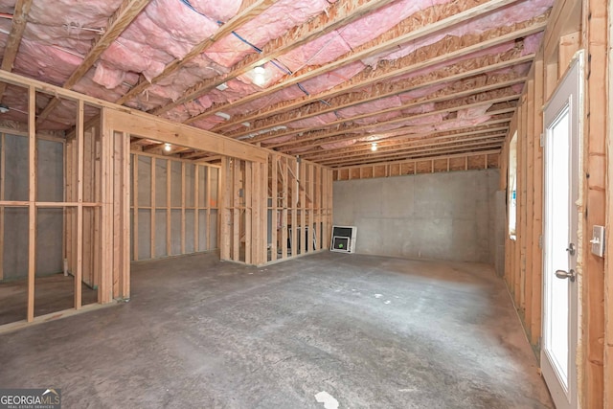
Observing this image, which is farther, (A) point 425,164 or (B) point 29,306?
(A) point 425,164

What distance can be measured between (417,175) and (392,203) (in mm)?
1031

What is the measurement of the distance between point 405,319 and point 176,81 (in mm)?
3973

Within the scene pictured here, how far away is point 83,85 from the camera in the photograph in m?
3.12

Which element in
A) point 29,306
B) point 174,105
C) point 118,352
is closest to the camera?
point 118,352

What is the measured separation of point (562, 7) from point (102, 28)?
359 centimetres

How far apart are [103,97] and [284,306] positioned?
3.74 m

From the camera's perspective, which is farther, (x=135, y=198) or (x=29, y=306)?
(x=135, y=198)

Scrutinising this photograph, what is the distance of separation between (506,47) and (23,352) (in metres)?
5.30

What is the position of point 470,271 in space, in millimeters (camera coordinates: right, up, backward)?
(3534, -1443, -5391)

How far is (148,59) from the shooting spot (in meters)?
2.58

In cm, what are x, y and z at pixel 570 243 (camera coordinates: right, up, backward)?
(150, -22, -142)

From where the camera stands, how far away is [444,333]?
2.63 m

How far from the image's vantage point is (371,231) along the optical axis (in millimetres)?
7699

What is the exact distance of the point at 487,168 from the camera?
635 centimetres

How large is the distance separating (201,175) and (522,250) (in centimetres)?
743

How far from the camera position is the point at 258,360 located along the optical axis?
212 cm

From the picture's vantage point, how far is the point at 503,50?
2494 mm

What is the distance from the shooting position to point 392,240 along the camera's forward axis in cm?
734

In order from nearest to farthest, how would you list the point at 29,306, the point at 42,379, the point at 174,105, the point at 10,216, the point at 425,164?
the point at 42,379
the point at 29,306
the point at 174,105
the point at 10,216
the point at 425,164

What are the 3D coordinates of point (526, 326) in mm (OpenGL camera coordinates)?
(2341, -1295, -2668)

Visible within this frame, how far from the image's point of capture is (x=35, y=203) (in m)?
2.80

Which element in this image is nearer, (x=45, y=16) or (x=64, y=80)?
(x=45, y=16)
